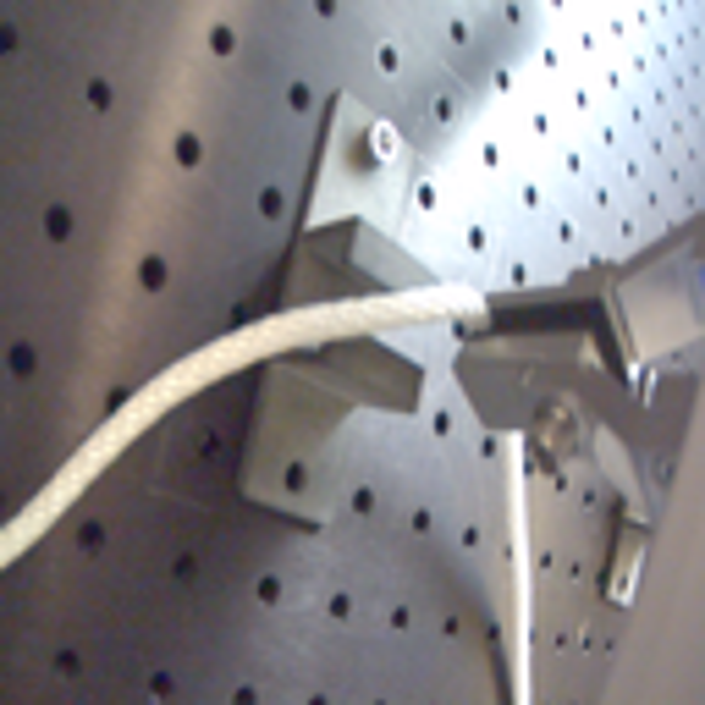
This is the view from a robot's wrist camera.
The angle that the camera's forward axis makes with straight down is 36°.
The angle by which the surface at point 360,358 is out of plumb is 88°.
